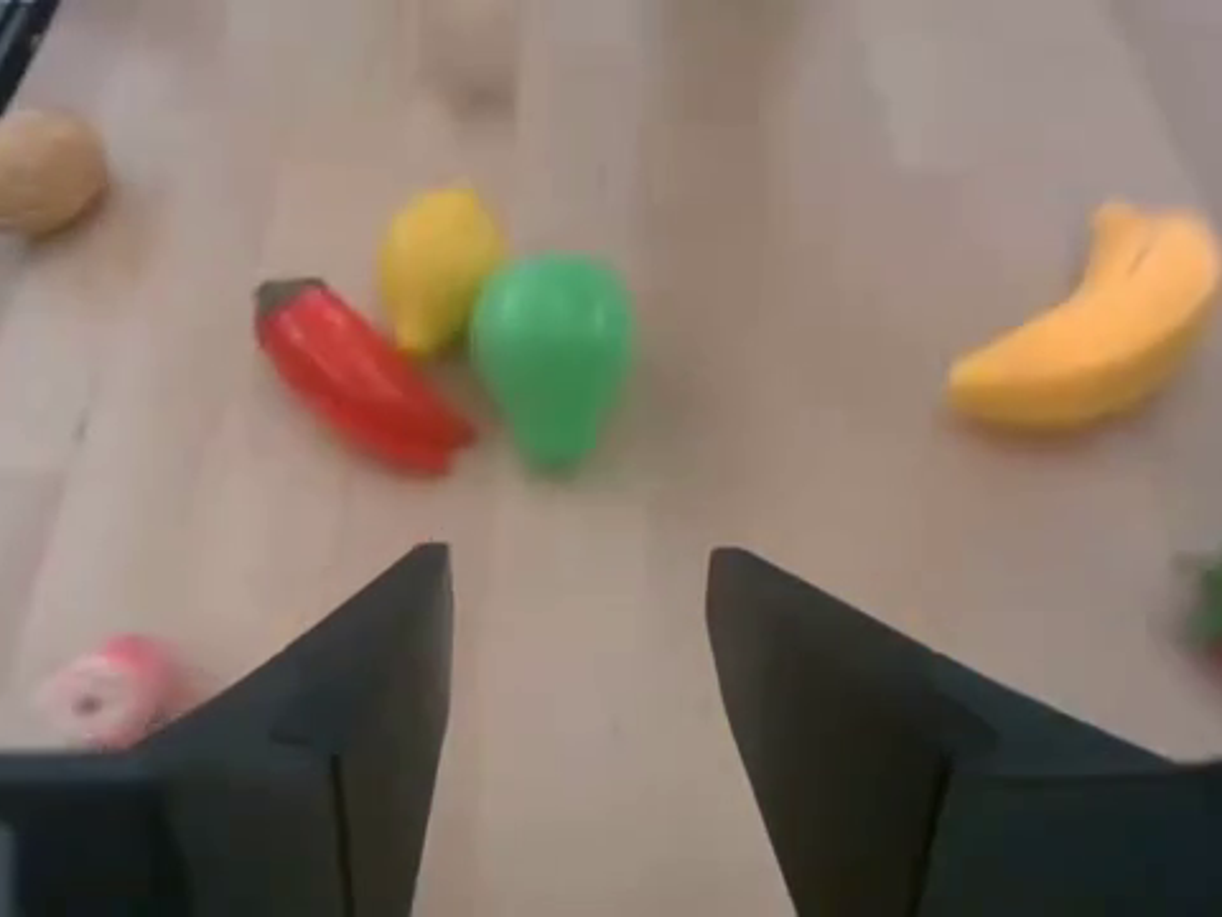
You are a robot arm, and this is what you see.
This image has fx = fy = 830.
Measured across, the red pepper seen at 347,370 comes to 31 mm.
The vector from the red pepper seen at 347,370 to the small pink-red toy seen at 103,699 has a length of 113 mm.
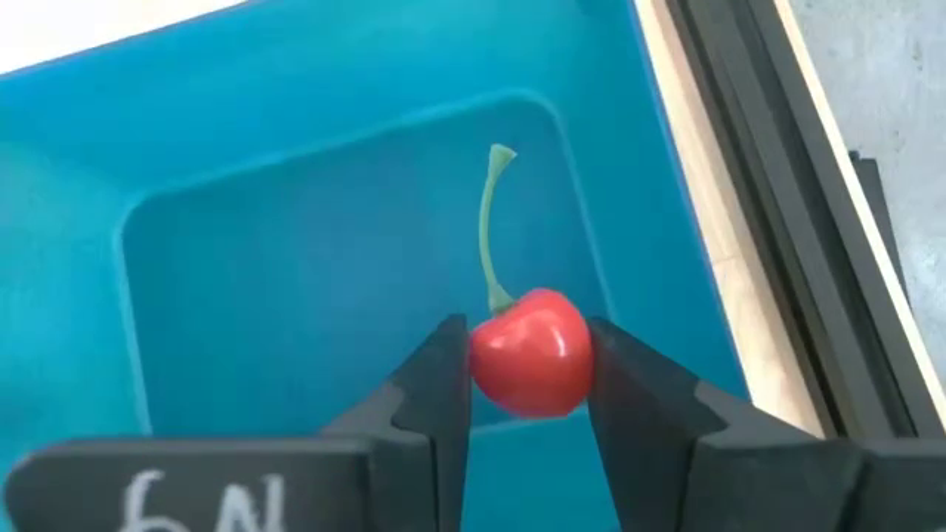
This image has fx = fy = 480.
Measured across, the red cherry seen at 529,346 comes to 24 mm.
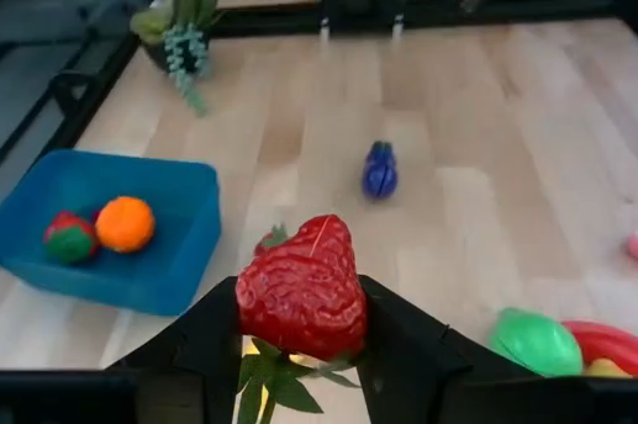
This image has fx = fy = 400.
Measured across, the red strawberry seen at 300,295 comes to 27 mm.
